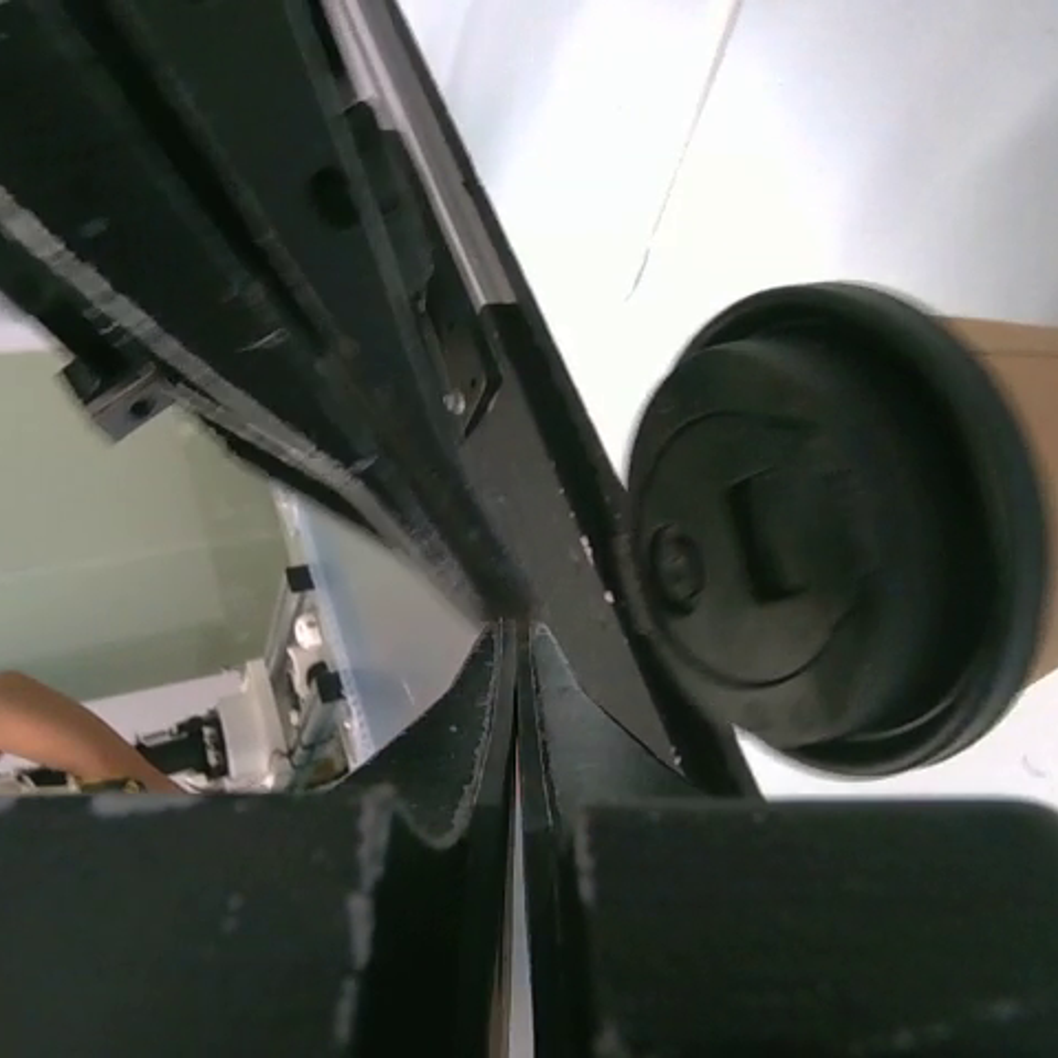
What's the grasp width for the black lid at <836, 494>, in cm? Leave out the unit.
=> 7.6
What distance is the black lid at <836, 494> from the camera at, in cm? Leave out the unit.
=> 13.8
